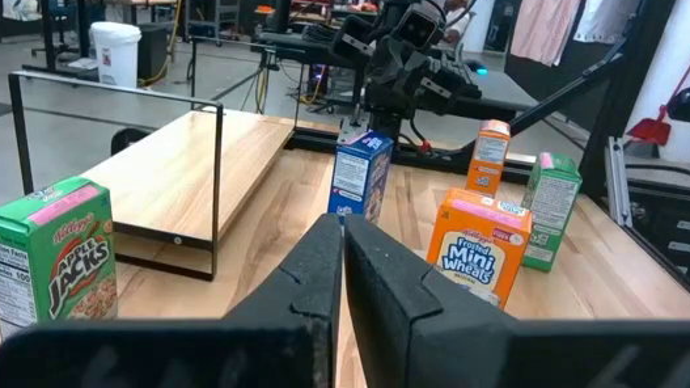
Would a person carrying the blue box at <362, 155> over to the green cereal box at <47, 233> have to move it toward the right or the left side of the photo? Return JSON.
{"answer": "left"}
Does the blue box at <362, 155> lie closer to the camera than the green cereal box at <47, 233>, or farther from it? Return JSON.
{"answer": "farther"}
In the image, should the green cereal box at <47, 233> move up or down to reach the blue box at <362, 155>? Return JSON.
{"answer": "up"}
